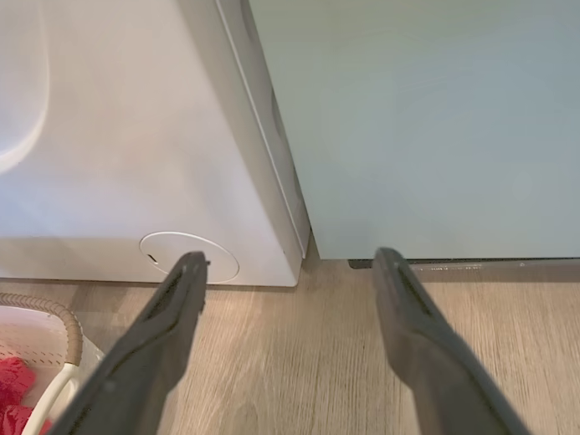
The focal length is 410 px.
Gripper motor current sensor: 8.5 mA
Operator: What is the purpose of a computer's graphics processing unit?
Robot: A graphics processing unit performs many calculations in parallel, chiefly to render images and video.
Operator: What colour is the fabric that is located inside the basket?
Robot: Red
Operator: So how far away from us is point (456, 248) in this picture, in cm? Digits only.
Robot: 38.0
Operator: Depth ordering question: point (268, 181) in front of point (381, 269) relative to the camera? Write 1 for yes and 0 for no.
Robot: 0
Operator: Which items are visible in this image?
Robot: The image shows a white appliance, a pale blue-green panel, part of a basket holding red fabric, a wood-look floor and two dark gripper fingers.
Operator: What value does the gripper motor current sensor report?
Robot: The gripper motor current sensor reports 8.5 mA.
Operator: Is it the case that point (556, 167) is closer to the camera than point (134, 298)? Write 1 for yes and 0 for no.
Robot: 1
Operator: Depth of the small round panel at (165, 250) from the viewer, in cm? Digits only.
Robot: 44.6
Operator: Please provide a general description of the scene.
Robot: The camera looks towards a floor with a wood-grain appearance, where a white appliance stands beside a smooth, pale surface. A basket is partly visible in the lower left corner, and two dark gripper fingers extend into the view from the bottom.
